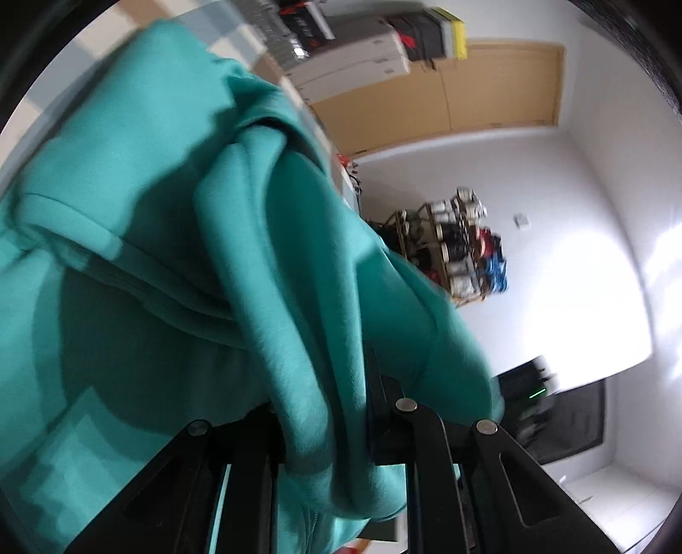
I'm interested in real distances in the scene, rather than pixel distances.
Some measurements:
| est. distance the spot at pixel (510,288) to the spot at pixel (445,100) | 1.41 metres |
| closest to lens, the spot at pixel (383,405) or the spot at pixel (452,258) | the spot at pixel (383,405) |
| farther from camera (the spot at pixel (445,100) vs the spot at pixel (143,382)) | the spot at pixel (445,100) |
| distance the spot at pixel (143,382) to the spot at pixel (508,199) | 2.00 metres |
